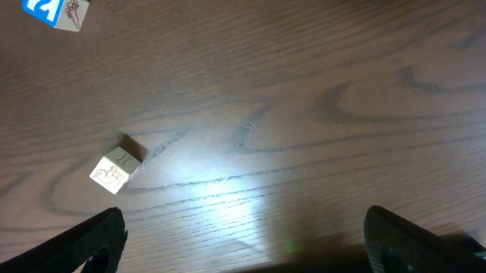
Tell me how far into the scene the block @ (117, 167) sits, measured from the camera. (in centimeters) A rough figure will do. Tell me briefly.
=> Around 23 cm.
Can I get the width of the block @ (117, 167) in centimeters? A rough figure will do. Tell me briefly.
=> It measures about 3 cm.
